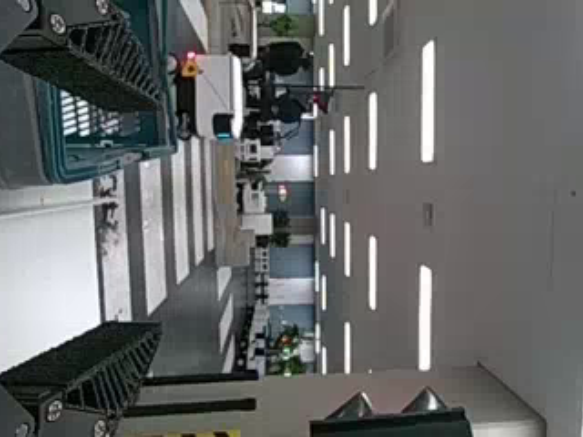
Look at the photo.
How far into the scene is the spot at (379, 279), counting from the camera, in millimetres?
6381 millimetres or so.
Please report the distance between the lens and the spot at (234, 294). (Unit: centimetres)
Around 924.9 centimetres.
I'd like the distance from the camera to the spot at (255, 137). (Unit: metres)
I'd say 9.157 metres.
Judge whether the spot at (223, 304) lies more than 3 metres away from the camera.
yes
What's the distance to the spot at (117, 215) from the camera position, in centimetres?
Looks like 261.6 centimetres.
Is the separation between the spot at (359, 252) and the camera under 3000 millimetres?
no
